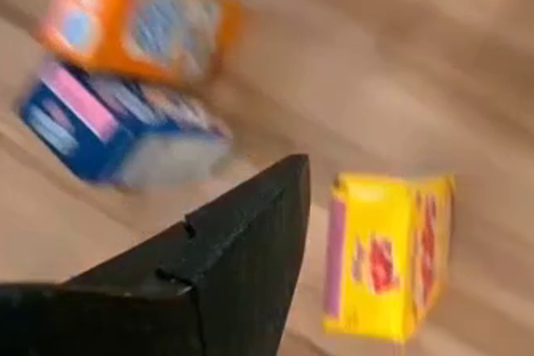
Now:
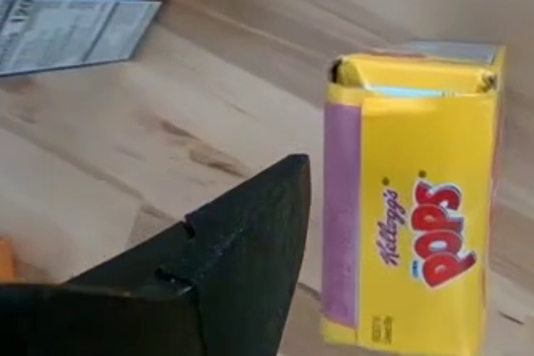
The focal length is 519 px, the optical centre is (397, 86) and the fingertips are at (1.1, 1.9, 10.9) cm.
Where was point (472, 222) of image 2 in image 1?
[399, 260]
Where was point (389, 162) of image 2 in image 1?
[359, 227]
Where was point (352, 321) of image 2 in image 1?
[336, 315]
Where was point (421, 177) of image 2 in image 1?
[374, 235]
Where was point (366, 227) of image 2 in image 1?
[346, 261]
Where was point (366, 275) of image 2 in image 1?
[345, 286]
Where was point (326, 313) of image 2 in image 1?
[325, 310]
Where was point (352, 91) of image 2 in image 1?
[343, 194]
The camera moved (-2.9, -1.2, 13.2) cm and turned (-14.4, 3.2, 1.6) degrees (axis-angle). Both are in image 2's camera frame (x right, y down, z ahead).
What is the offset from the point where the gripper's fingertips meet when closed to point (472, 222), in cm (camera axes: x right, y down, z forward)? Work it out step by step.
Same point in image 1: (399, 260)
Lens distortion: small
Without the rotation = (399, 260) rotated by (14.4, -3.2, -1.6) degrees = (373, 124)
Shift in x = 373 - 472 = -99 px
Pixels from centre = 373 - 397 = -24 px
Depth = (focal length * move right - pixels from centre * move ahead) / shift = (519 * (-2.9) - (-24) * 13.2) / (-99) = (-1505.1 - (-316.8)) / (-99) = -1188.3 / (-99) = 12.0 cm
Right of the camera = (x - centre x) * depth / focal length = (472 - 397) * 12.0 / 519 = 1.7 cm
Down from the camera = (y - centre y) * depth / focal length = (222 - 86) * 12.0 / 519 = 3.1 cm
Offset = (right, down, depth) - fingertips = (1.7, 3.1, 12.0) - (1.1, 1.9, 10.9) = (0.6, 1.2, 1.1) cm
Between the fingers? maybe
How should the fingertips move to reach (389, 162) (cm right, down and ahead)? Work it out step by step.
Same point in image 1: (359, 227)
Lens distortion: small
Without the rotation = (359, 227) rotated by (14.4, -3.2, -1.6) degrees = (333, 95)
Shift in y = 95 - 162 = -67 px
Pixels from centre = 95 - 86 = 9 px
Depth = (focal length * move down - pixels from centre * move ahead) / shift = (519 * (-1.2) - 9 * 13.2) / (-67) = (-622.8 - 118.8) / (-67) = -741.6 / (-67) = 11.1 cm
Right of the camera = (x - centre x) * depth / focal length = (389 - 397) * 11.1 / 519 = -0.2 cm
Down from the camera = (y - centre y) * depth / focal length = (162 - 86) * 11.1 / 519 = 1.6 cm
Offset = (right, down, depth) - fingertips = (-0.2, 1.6, 11.1) - (1.1, 1.9, 10.9) = (-1.3, -0.3, 0.2) cm
Between the fingers? yes
